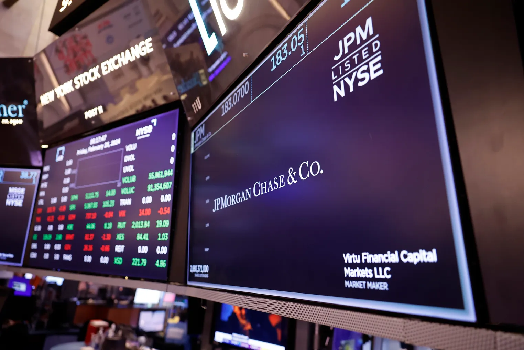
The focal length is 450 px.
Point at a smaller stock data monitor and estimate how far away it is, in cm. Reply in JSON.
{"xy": [109, 202], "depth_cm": 196.4}
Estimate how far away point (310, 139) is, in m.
1.115
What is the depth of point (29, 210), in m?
2.408
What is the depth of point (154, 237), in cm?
175.1
